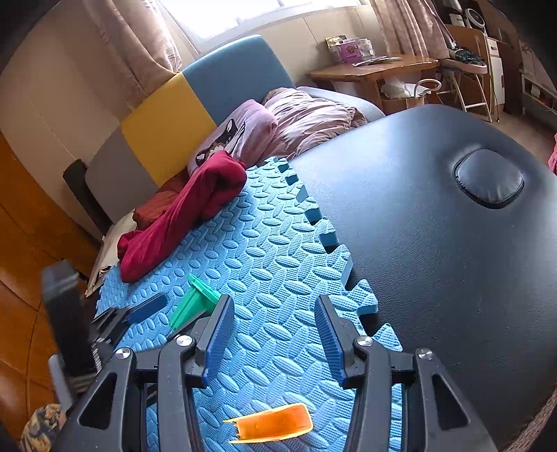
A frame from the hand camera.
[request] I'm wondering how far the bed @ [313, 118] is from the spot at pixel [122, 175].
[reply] 90.3 cm
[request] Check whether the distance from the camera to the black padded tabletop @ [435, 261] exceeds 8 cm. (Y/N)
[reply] Y
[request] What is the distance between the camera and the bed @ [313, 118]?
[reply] 42.7 cm
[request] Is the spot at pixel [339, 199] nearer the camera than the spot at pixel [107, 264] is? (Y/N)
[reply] Y
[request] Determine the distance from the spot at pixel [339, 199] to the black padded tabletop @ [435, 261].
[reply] 14.6 cm
